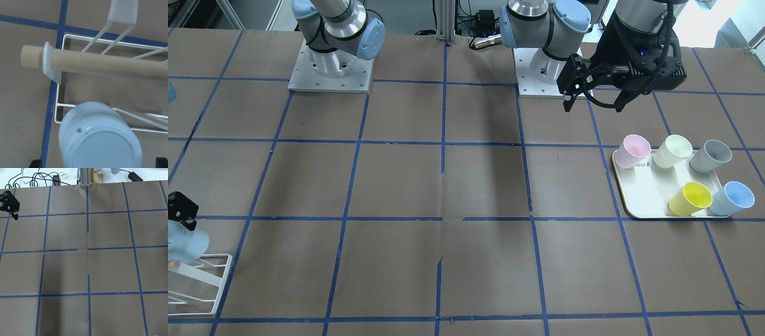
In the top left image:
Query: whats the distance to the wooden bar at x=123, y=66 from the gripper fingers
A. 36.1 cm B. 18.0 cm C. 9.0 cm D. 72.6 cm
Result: C
